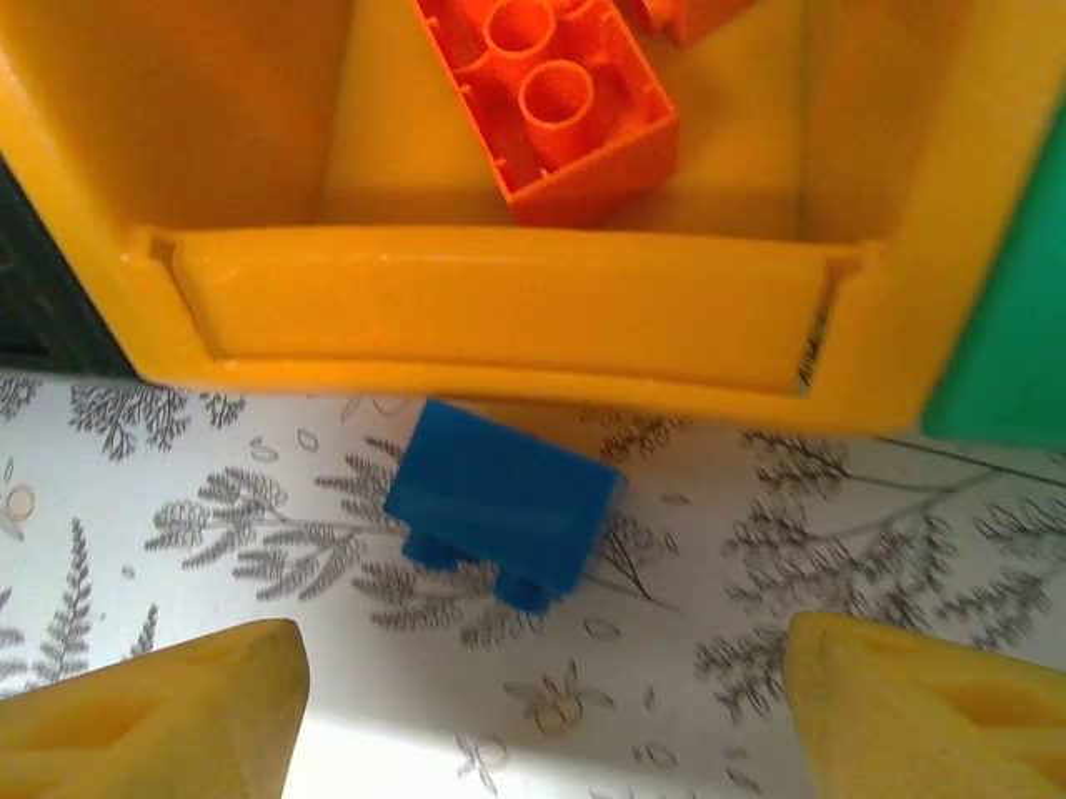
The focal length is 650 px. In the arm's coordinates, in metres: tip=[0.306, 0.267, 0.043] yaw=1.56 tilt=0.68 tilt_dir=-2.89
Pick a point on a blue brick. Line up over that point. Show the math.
Blue brick: pixel (502, 518)
Where the gripper would land: (575, 622)
Offset right in the picture: about -0.006 m
Offset up in the picture: about 0.018 m
Picture right, in the arm's axes = (cos(yaw), sin(yaw)) = (cos(1.56), sin(1.56)) = (0.011, 1.000)
Picture up, in the arm's axes = (-sin(yaw), cos(yaw)) = (-1.000, 0.011)
Move = offset right * picture right + offset up * picture up = -0.006 * (0.011, 1.000) + 0.018 * (-1.000, 0.011) = (-0.018, -0.006) m
Goal = tip + move = (0.306, 0.267) + (-0.018, -0.006) = (0.288, 0.261) m
Distance to move = sqrt((-0.018)^2 + (-0.006)^2) = 0.019 m
Lined up before moving (within 0.02 m)? 0.019 < 0.02, so yes
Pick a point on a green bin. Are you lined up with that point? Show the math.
Green bin: pixel (1020, 318)
Where the gripper would land: (575, 622)
Offset right in the picture: about 0.059 m
Offset up in the picture: about 0.038 m
Picture right, in the arm's axes = (cos(yaw), sin(yaw)) = (cos(1.56), sin(1.56)) = (0.011, 1.000)
Picture up, in the arm's axes = (-sin(yaw), cos(yaw)) = (-1.000, 0.011)
Move = offset right * picture right + offset up * picture up = 0.059 * (0.011, 1.000) + 0.038 * (-1.000, 0.011) = (-0.037, 0.059) m
Goal = tip + move = (0.306, 0.267) + (-0.037, 0.059) = (0.269, 0.326) m
Distance to move = sqrt((-0.037)^2 + 0.059^2) = 0.070 m
Lined up (within 0.02 m)? 0.070 >= 0.02, so no
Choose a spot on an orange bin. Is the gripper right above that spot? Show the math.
Orange bin: pixel (502, 307)
Where the gripper would land: (575, 622)
Offset right in the picture: about -0.002 m
Offset up in the picture: about 0.046 m
Picture right, in the arm's axes = (cos(yaw), sin(yaw)) = (cos(1.56), sin(1.56)) = (0.011, 1.000)
Picture up, in the arm's axes = (-sin(yaw), cos(yaw)) = (-1.000, 0.011)
Move = offset right * picture right + offset up * picture up = -0.002 * (0.011, 1.000) + 0.046 * (-1.000, 0.011) = (-0.046, -0.001) m
Goal = tip + move = (0.306, 0.267) + (-0.046, -0.001) = (0.260, 0.266) m
Distance to move = sqrt((-0.046)^2 + (-0.001)^2) = 0.046 m
Lined up (within 0.02 m)? 0.046 >= 0.02, so no
